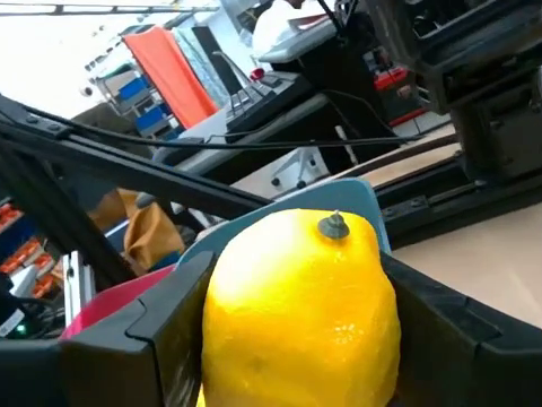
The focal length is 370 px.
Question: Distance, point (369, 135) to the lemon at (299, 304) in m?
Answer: about 0.582 m

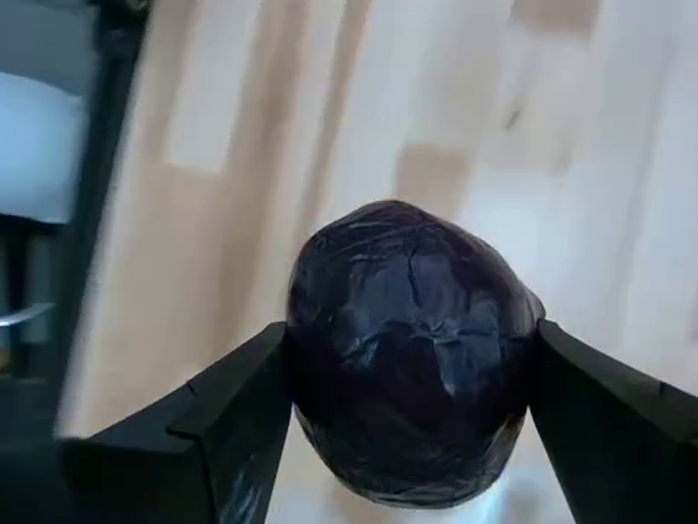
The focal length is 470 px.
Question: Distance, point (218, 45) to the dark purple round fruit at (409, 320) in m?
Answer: about 0.219 m

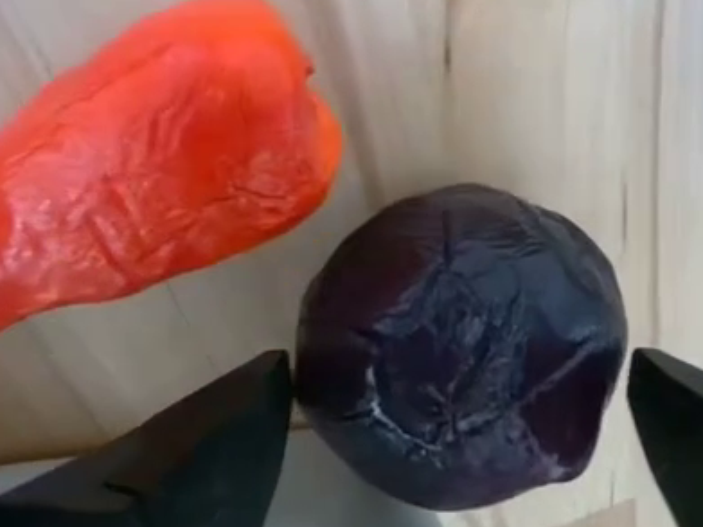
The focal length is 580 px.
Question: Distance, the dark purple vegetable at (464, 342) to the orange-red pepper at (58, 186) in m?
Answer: about 0.064 m

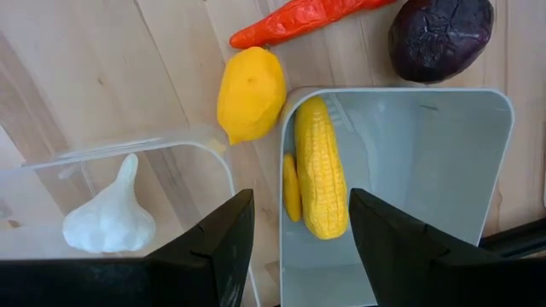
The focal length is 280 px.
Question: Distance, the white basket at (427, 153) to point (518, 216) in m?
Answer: about 0.160 m

